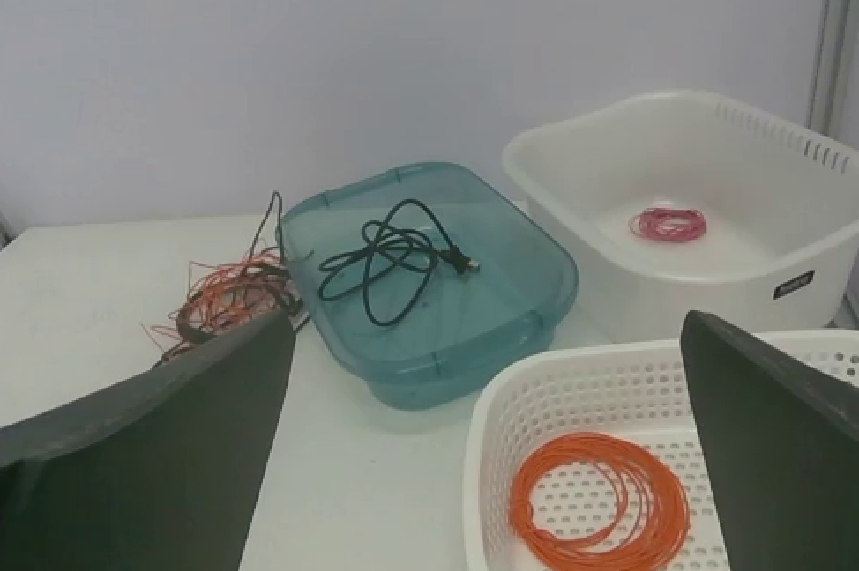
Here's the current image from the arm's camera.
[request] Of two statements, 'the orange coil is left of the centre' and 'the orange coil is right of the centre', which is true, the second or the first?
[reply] the second
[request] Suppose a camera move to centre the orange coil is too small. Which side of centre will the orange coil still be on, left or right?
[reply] right
